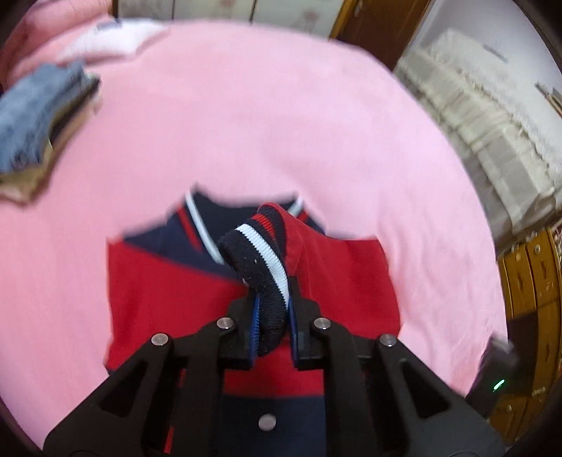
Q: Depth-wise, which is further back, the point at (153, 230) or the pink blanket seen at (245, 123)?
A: the pink blanket seen at (245, 123)
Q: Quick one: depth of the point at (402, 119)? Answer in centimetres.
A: about 49.2 cm
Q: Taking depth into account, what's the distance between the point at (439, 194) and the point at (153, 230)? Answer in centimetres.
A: about 53.4 cm
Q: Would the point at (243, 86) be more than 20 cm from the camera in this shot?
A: yes
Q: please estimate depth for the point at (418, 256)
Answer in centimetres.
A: about 28.6 cm
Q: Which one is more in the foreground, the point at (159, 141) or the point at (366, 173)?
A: the point at (159, 141)
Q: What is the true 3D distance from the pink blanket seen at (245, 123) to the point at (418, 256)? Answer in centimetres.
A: about 34.8 cm
